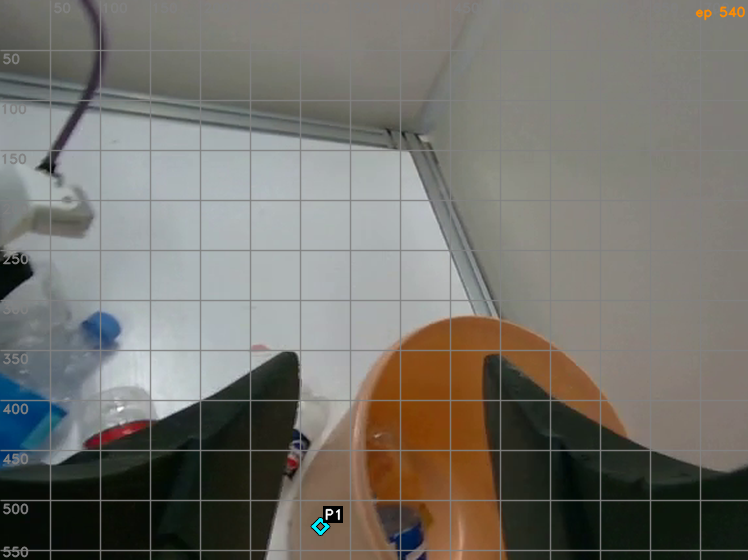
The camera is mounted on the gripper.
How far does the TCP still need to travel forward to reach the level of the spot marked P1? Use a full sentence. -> Along the gripper's pointing direction, the spot marked P1 lies ahead of the fingertips by 3 cm.
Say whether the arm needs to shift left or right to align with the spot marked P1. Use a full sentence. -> In the photo, the spot marked P1 is found to the left of the gripper.
